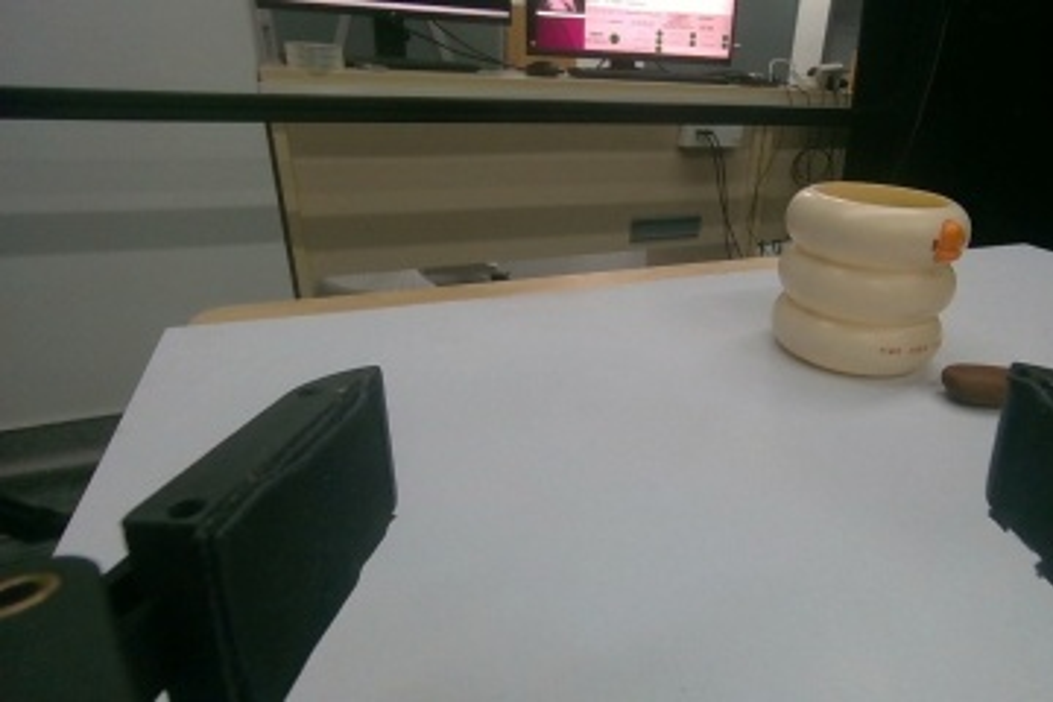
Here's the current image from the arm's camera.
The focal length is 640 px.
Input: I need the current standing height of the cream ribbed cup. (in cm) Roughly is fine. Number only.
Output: 10
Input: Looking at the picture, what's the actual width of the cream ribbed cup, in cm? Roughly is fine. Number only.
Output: 10
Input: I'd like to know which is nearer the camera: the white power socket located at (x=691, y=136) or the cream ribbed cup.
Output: cream ribbed cup
